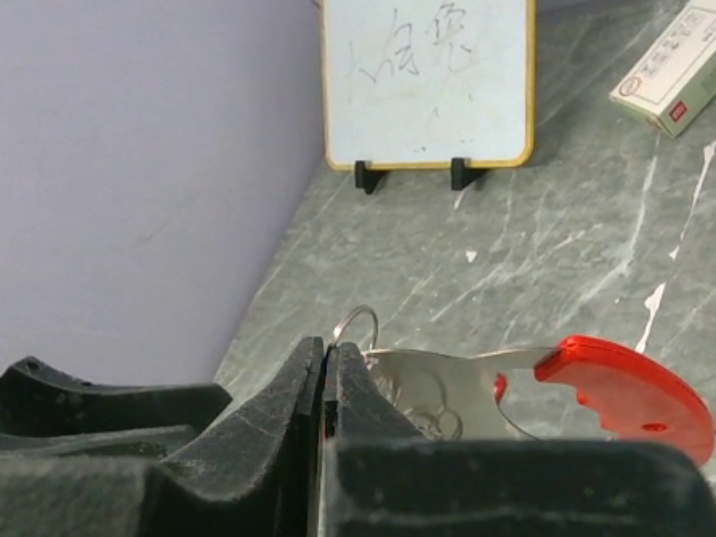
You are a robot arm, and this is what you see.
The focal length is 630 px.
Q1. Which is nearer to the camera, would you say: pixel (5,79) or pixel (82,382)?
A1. Pixel (82,382)

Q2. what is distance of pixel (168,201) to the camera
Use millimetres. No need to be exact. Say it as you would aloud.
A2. Seven hundred fifty-four millimetres

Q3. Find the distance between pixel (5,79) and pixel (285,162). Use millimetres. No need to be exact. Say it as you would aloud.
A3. Three hundred forty millimetres

